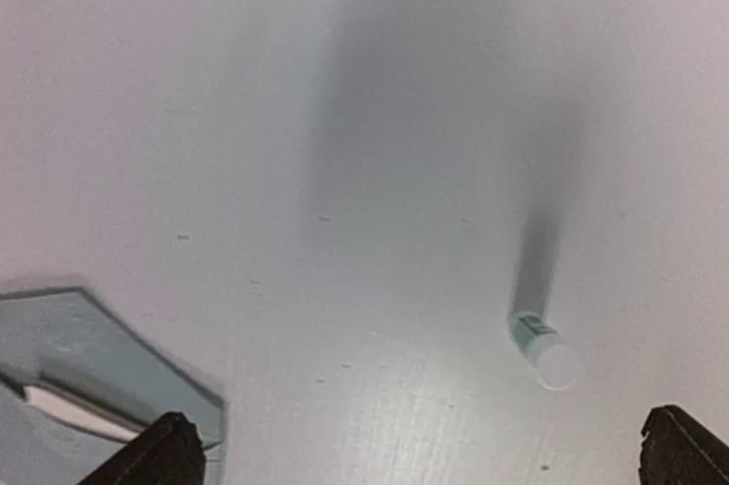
**Which of the two gets the smaller horizontal pixel coordinate, the envelope at x=24, y=352 or the bottle at x=545, y=349? Format: JSON**
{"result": "the envelope"}

**Measuring the gap starting at the gripper and ending at the bottle at x=545, y=349, which direction would the ruler point, from the camera's view, right or left? Format: JSON**
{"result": "right"}

**If this photo were printed as a transparency, would the envelope at x=24, y=352 appear on the right or left when viewed face-down? Format: JSON**
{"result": "right"}

